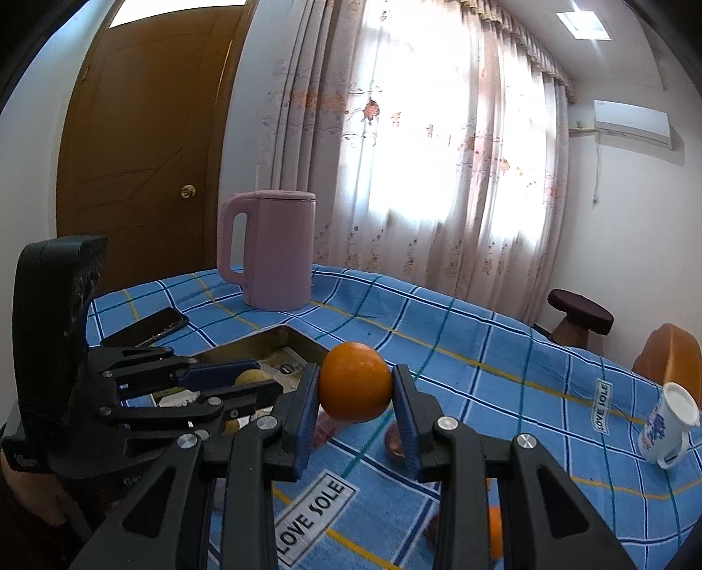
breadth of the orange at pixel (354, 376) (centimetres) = 3
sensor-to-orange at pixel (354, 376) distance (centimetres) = 11
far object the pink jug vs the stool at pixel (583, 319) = stool
